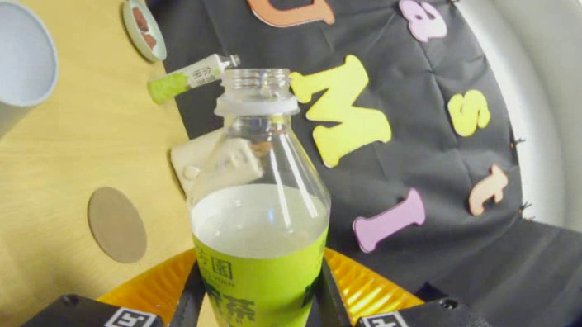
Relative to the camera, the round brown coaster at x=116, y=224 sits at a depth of 27.6 cm.
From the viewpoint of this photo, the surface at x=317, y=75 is 79.9 cm away.
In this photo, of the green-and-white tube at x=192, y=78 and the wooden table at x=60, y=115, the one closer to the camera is the wooden table.
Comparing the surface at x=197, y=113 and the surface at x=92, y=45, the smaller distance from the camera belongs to the surface at x=92, y=45.
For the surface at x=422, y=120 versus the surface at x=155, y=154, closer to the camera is the surface at x=155, y=154.
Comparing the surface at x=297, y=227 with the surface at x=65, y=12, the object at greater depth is the surface at x=65, y=12.
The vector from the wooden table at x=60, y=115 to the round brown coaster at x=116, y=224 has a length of 17.3 cm.
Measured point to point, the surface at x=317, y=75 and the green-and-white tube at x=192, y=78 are 43.5 cm apart.
